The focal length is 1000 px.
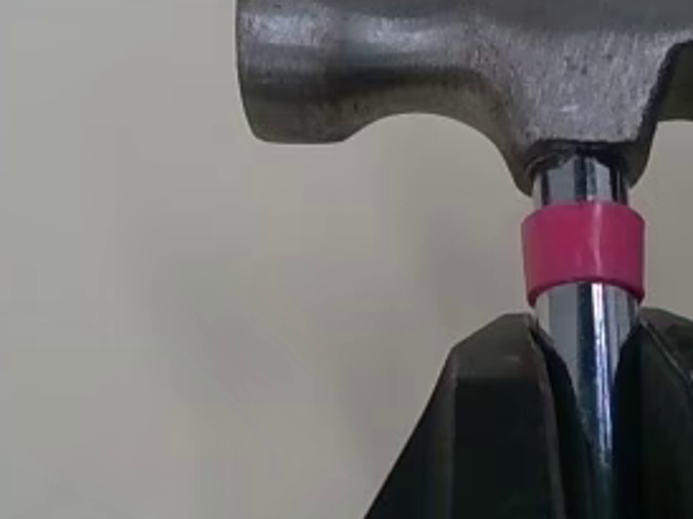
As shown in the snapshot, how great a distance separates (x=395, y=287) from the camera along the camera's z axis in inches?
6.28

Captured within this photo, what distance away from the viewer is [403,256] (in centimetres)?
16.1

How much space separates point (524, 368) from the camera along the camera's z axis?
0.083m

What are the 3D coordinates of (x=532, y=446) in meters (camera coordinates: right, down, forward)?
(0.014, 0.014, 0.071)

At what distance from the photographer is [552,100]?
3.82 inches

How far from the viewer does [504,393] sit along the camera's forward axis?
3.08 inches

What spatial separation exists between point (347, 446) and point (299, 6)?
0.071 meters

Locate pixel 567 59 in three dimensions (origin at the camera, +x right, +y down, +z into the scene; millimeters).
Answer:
(22, -20, 97)

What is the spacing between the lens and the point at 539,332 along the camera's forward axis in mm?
93

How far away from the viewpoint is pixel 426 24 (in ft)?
0.336

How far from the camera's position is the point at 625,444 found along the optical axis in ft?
0.274

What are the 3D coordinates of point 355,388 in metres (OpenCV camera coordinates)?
(0.002, 0.020, 0.154)

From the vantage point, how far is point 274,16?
10.4cm
